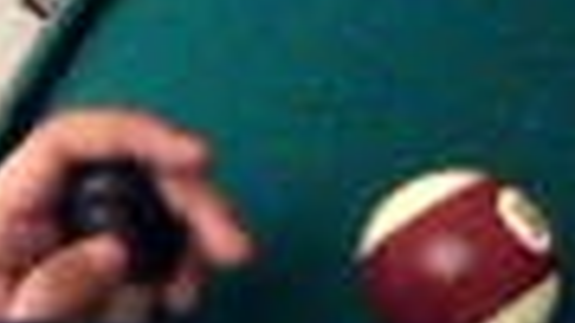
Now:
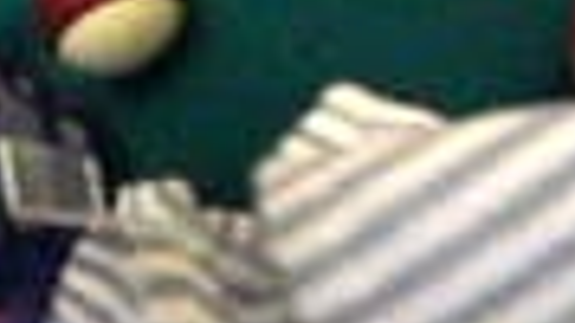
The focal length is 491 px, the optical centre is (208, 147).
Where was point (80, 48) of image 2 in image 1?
out of view
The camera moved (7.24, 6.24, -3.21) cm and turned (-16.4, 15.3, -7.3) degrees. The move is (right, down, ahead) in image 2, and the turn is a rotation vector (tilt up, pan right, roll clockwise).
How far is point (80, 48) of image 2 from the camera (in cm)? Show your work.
Same point in image 1: out of view, so can't triangulate
Estimated depth ≈ 17.8 cm
